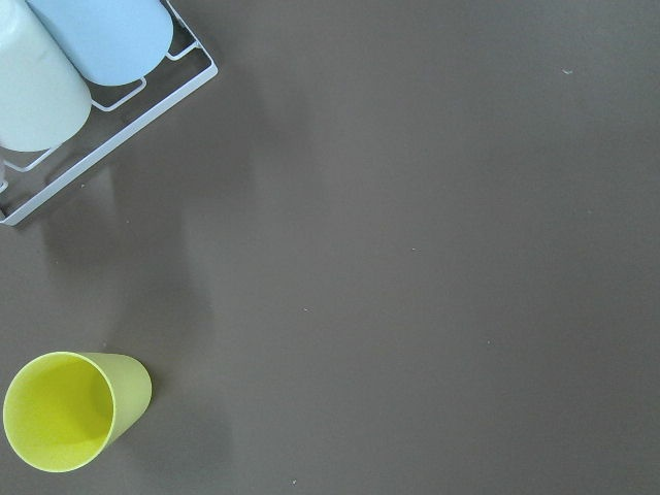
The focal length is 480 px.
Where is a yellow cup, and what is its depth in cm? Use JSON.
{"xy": [67, 407], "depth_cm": 35.9}
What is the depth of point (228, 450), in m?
0.38
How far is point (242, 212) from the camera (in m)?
0.40
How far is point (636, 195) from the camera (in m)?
0.39
